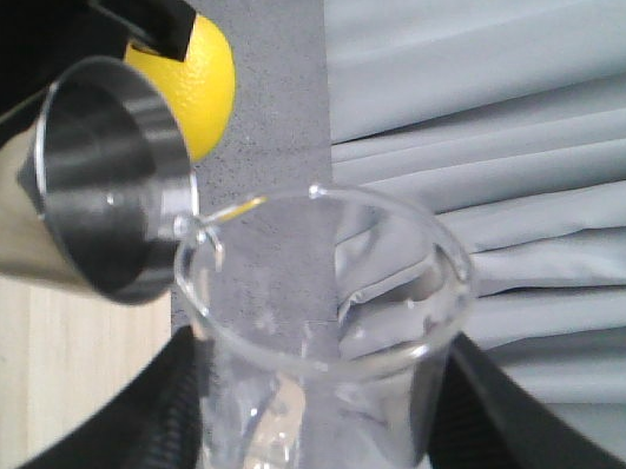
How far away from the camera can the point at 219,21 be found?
45.9cm

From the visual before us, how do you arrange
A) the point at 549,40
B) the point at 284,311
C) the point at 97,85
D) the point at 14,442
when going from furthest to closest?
the point at 549,40, the point at 14,442, the point at 284,311, the point at 97,85

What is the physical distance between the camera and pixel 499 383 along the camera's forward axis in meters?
0.090

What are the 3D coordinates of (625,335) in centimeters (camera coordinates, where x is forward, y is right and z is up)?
(52.3, 28.1, -9.0)

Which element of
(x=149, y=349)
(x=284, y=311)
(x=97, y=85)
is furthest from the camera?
(x=149, y=349)

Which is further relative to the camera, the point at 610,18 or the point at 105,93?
the point at 610,18

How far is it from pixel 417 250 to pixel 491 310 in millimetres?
441

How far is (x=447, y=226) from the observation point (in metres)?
0.584

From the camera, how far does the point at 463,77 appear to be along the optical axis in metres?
0.609

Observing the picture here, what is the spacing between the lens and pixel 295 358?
85 millimetres

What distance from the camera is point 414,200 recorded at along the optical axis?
24.11 inches

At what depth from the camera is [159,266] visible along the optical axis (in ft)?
0.395

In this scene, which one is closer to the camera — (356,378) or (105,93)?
(356,378)

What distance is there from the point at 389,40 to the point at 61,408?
1.768 ft

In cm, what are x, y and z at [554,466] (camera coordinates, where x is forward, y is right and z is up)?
(6.9, 2.8, -2.7)

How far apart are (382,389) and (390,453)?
3.1 cm

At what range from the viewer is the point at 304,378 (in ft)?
0.281

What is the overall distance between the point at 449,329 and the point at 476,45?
1.855 ft

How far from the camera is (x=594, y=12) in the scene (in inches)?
22.42

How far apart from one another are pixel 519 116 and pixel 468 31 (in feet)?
0.354

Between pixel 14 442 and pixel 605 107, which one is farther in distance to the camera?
pixel 605 107

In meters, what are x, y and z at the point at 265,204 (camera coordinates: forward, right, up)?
(0.112, -0.009, 0.006)

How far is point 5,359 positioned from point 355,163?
46.4cm
